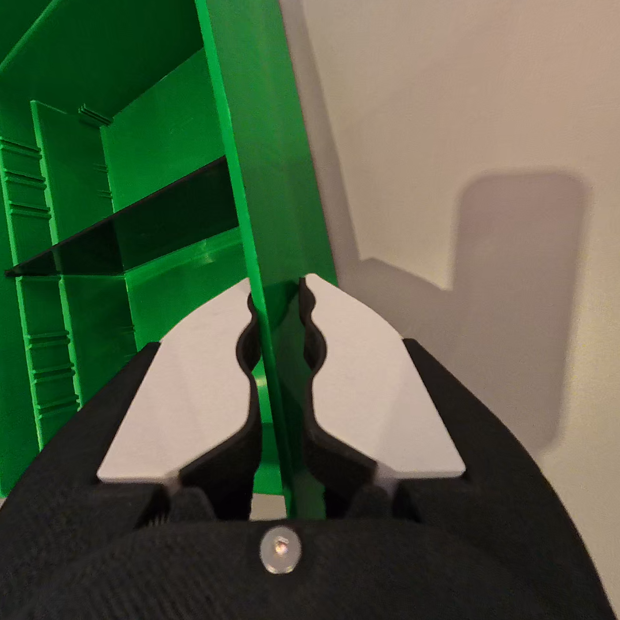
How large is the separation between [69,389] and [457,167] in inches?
10.67

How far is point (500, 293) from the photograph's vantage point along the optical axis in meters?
0.17

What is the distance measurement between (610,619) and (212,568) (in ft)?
0.17

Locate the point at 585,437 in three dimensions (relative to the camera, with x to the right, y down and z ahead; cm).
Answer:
(11.6, 5.4, 16.1)

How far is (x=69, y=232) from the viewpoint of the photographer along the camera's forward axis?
9.78 inches

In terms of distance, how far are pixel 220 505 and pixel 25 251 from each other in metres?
0.21

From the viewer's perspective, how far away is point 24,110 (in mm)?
238

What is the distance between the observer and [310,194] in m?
0.18

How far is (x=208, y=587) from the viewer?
0.05 m

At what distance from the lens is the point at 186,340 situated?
0.09 metres

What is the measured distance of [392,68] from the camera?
18.6 centimetres

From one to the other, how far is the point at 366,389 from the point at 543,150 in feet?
0.48

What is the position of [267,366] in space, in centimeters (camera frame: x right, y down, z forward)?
(-1.4, 1.8, 11.5)

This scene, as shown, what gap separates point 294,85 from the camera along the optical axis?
19.1 centimetres

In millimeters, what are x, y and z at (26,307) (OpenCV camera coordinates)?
(-186, -2, 219)

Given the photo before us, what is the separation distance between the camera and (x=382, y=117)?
0.621 feet

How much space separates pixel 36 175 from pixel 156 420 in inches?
10.38

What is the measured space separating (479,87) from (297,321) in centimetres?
14.1
